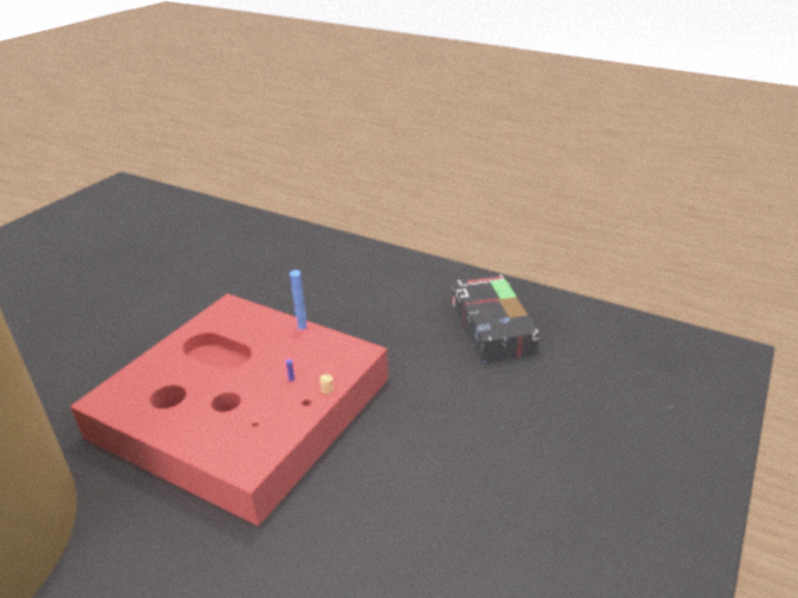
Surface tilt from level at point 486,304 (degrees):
0
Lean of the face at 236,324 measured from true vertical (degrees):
90
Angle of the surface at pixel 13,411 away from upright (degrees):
1
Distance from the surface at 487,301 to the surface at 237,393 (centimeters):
25
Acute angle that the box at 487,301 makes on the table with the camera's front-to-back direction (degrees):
11
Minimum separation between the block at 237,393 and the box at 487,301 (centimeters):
9
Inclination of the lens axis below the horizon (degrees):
34
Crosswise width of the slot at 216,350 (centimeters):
3
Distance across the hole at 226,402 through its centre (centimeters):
2
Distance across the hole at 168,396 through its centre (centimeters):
3
